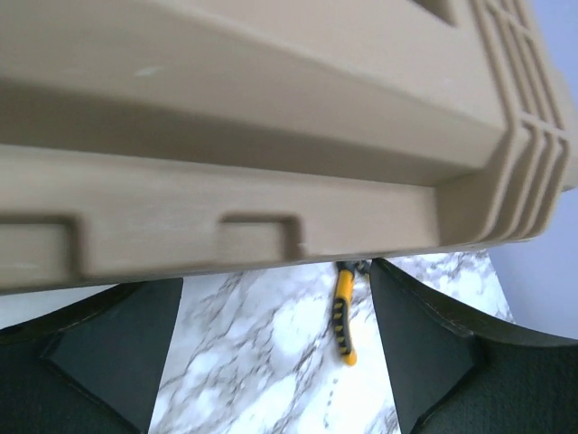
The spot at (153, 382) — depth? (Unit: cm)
11.8 centimetres
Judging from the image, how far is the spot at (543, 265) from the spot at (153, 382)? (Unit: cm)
59.7 centimetres
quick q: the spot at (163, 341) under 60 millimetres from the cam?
No
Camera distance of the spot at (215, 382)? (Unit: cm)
25.0 centimetres
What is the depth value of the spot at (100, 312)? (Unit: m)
0.089 metres
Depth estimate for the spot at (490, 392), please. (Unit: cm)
6.1 centimetres
